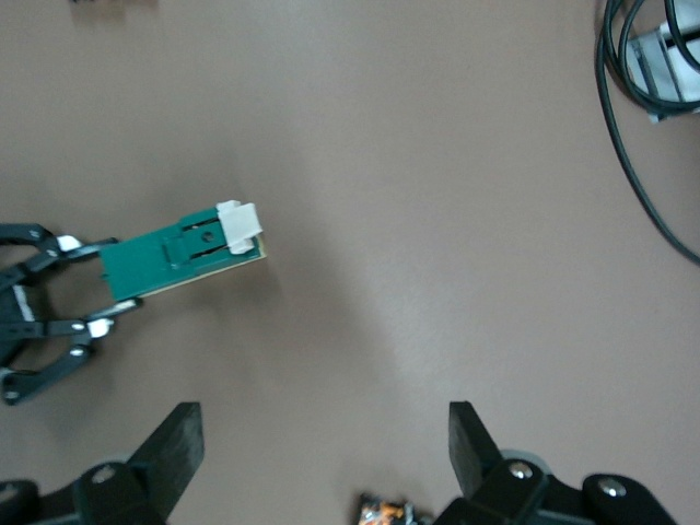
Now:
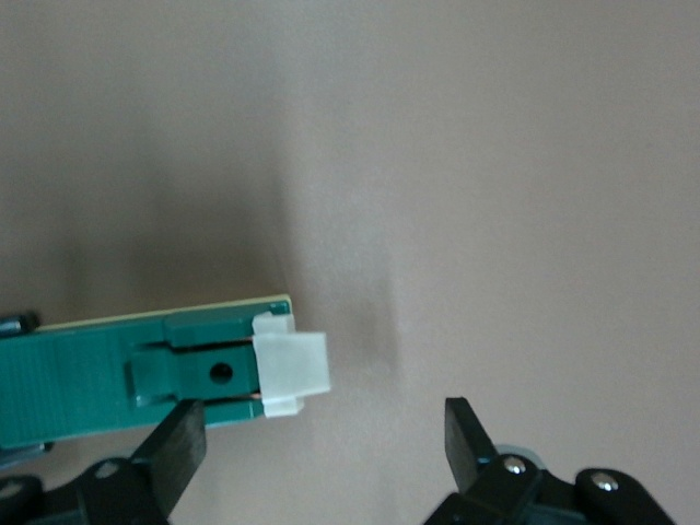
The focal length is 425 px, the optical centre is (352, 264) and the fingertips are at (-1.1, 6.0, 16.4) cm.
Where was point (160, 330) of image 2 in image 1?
[177, 227]
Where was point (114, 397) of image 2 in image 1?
[161, 266]
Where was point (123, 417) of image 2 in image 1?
[167, 275]
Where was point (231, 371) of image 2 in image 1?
[212, 235]
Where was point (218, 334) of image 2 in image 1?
[202, 217]
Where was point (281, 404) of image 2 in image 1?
[238, 244]
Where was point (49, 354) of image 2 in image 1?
[127, 250]
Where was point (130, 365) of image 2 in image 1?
[166, 248]
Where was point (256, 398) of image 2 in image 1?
[228, 247]
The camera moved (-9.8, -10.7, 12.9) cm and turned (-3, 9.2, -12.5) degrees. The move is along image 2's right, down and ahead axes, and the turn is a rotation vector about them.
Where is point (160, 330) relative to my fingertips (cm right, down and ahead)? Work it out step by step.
Same point in image 1: (177, 227)
Lens distortion: small
Corrected for the turn = (177, 227) rotated by (3, -9.2, 12.5) degrees = (106, 152)
Disparity in y = 152 - 330 = -178 px
Pixels from centre = 152 - 264 = -112 px
Depth = (focal length · move down - pixels from centre · move ahead) / disparity = (425 · (-10.7) - (-112) · 12.9) / (-178) = (-4547.5 - (-1444.8)) / (-178) = -3102.7 / (-178) = 17.4 cm
Right of the camera = (x - centre x) · depth / focal length = (160 - 352) · 17.4 / 425 = -7.9 cm
Down from the camera = (y - centre y) · depth / focal length = (330 - 264) · 17.4 / 425 = 2.7 cm
Offset = (right, down, depth) - fingertips = (-7.9, 2.7, 17.4) - (-1.1, 6.0, 16.4) = (-6.8, -3.3, 1.0) cm
Between the fingers? no
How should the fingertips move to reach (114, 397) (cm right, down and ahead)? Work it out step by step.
Same point in image 1: (161, 266)
Lens distortion: small
Corrected for the turn = (161, 266) rotated by (3, -9.2, 12.5) degrees = (79, 190)
Disparity in y = 190 - 397 = -207 px
Pixels from centre = 190 - 264 = -74 px
Depth = (focal length · move down - pixels from centre · move ahead) / disparity = (425 · (-10.7) - (-74) · 12.9) / (-207) = (-4547.5 - (-954.6)) / (-207) = -3592.9 / (-207) = 17.4 cm
Right of the camera ≈ -9.9 cm
Down from the camera ≈ 5.5 cm
Offset = (right, down, depth) - fingertips = (-9.9, 5.5, 17.4) - (-1.1, 6.0, 16.4) = (-8.8, -0.5, 1.0) cm
Between the fingers? no
